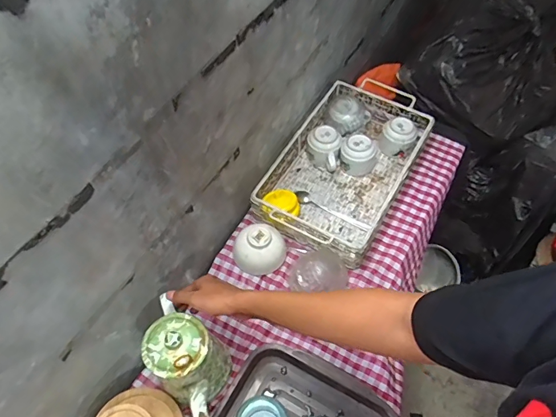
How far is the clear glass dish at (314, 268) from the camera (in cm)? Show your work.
Edges: (287, 276), (349, 276)
Real size ≈ 12.0 cm
Apparent size = 349 - 287 = 62 px
Focal length ≈ 410 px
Depth = focal length × real size / apparent size = 410 × 12.0 / 62 = 79.4 cm
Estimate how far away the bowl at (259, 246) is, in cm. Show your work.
Edges: (232, 249), (286, 249)
Real size ≈ 11.0 cm
Apparent size = 286 - 232 = 54 px
Depth = focal length × real size / apparent size = 410 × 11.0 / 54 = 83.5 cm
